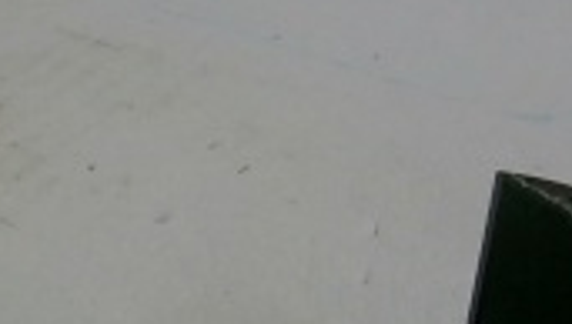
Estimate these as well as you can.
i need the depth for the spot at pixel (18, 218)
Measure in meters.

About 0.183 meters.

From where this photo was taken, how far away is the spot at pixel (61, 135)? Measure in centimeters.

I'd estimate 21.7 centimeters.

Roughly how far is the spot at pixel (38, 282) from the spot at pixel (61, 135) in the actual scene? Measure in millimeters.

Best guess: 65 millimeters.

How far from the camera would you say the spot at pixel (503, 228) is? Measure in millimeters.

112 millimeters, roughly.

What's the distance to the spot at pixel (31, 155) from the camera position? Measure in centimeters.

I'd estimate 20.7 centimeters.

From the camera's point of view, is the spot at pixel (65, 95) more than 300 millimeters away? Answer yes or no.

no

